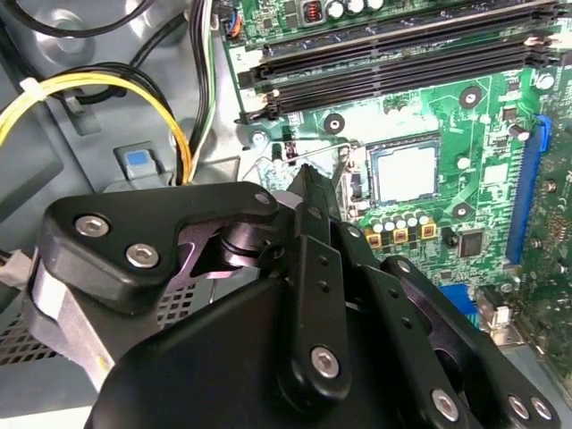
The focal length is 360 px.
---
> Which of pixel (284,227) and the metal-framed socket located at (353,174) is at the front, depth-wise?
pixel (284,227)
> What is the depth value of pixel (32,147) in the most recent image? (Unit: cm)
18.4
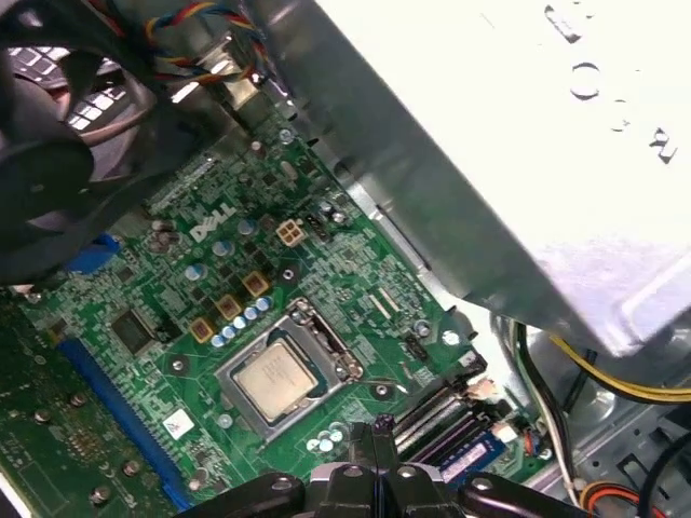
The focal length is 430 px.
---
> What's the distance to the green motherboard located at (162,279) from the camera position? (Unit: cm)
22.3
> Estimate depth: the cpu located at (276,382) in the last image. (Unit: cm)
21.3
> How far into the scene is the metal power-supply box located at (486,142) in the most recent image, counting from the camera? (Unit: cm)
7.4
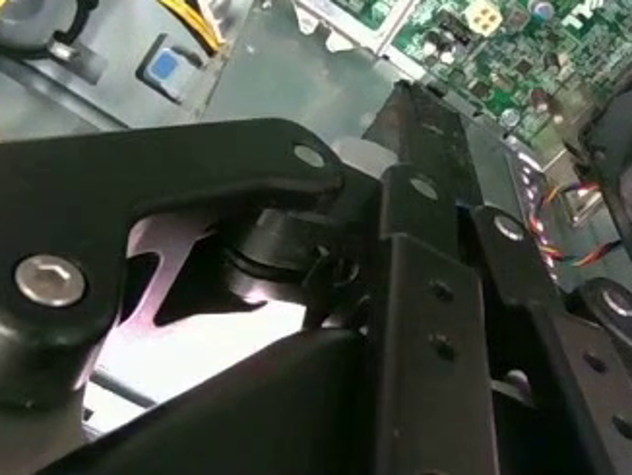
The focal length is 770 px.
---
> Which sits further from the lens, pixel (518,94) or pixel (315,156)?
pixel (518,94)
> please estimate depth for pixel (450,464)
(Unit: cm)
7.1
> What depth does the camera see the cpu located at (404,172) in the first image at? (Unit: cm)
20.9
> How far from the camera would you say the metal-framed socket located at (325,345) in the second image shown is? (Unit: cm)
21.2
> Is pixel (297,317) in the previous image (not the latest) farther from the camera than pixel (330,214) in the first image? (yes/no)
Yes.
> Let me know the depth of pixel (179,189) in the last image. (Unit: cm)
9.9
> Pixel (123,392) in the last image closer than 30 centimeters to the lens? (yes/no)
Yes.
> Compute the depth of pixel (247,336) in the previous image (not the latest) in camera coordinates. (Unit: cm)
21.8
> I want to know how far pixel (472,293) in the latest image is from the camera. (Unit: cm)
9.8
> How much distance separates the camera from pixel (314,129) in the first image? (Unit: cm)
20.0
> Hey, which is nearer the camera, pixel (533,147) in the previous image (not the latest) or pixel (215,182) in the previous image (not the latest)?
pixel (533,147) in the previous image (not the latest)
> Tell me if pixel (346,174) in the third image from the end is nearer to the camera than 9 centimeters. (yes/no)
No.
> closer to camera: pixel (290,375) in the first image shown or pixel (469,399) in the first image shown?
pixel (290,375) in the first image shown
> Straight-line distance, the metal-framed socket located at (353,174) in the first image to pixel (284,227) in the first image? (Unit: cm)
10.6
